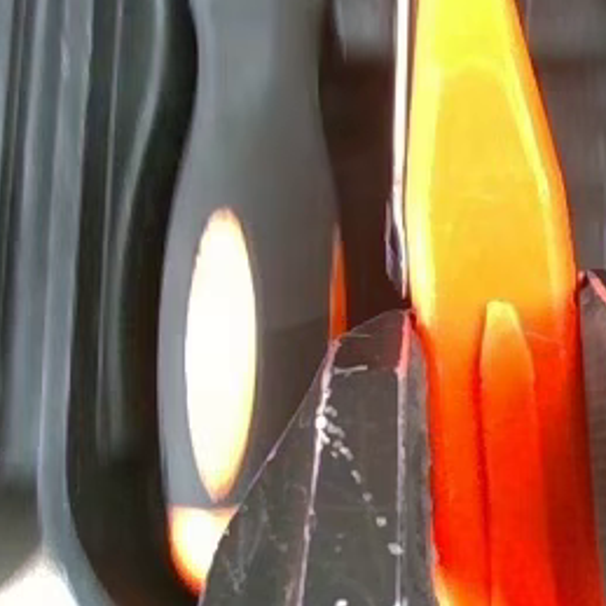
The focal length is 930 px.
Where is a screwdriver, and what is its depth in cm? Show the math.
Pixel: (253, 230)
Edge pixels: (185, 150), (327, 159)
Apparent span = √((327 - 185)² + (159 - 150)²) = 142 px
Physical span ≈ 1.8 cm
Depth = focal length · physical span / apparent span = 930 · 1.8 / 142 = 11.8 cm
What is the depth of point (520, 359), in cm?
9.0
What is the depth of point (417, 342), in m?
0.090
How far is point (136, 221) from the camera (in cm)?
12.0
